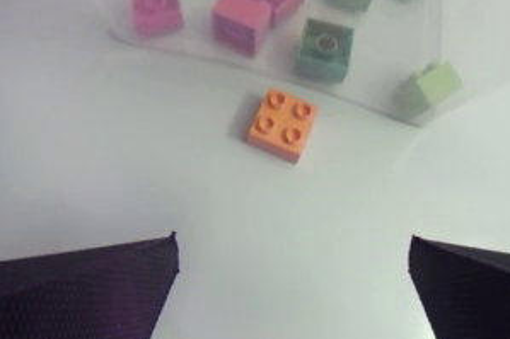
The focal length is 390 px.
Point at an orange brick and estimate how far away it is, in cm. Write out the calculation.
Location: (282, 125)
Edges: (267, 152), (292, 96)
Apparent size = √((292 - 267)² + (152 - 96)²) = 61 px
True size ≈ 3.5 cm
Depth = focal length × true size / apparent size = 390 × 3.5 / 61 = 22.4 cm
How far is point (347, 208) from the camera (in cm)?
22.5
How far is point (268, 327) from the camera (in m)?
0.198
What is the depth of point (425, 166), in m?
0.242
